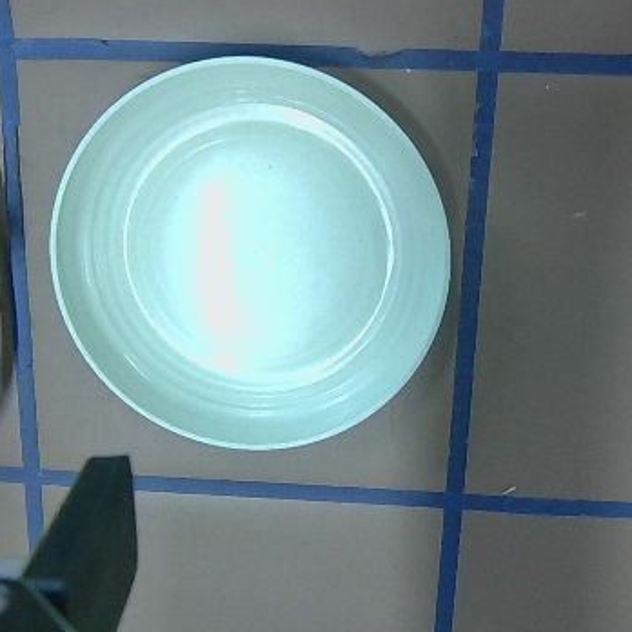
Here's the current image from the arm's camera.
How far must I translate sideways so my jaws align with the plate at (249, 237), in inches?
left 2.2 in

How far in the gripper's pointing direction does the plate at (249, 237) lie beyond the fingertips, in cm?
27.6 cm

